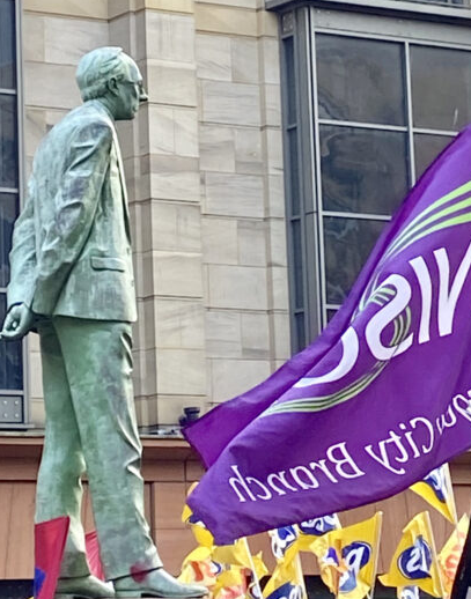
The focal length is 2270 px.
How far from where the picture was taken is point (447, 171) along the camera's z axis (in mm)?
9703

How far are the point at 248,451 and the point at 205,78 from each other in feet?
64.6

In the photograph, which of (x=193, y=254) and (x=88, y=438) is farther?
(x=193, y=254)

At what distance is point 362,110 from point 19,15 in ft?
15.8

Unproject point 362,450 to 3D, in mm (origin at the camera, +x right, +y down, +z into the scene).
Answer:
(517, 612, 9259)

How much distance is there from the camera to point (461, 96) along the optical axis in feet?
98.5

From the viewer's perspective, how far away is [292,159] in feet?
95.5

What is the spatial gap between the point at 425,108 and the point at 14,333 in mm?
19291

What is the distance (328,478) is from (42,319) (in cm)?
235

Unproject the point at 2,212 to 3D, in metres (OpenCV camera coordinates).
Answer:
(-2.75, -1.03, 26.84)

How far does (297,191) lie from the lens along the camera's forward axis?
28.9 metres

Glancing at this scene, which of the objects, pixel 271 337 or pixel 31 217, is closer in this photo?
pixel 31 217

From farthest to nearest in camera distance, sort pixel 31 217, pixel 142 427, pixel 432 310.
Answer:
pixel 142 427 → pixel 31 217 → pixel 432 310

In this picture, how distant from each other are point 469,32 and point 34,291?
65.7 feet

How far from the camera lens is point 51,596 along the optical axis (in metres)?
10.5

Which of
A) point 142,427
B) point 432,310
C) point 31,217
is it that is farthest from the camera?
point 142,427

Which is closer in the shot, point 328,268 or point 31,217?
point 31,217

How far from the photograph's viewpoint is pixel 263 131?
29037 millimetres

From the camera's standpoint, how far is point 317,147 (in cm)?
2877

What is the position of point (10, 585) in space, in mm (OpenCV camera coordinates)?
(-2576, 3283, 26201)

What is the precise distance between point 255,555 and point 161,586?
1394 cm

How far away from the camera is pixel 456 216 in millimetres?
9625

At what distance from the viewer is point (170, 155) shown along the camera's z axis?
27778mm
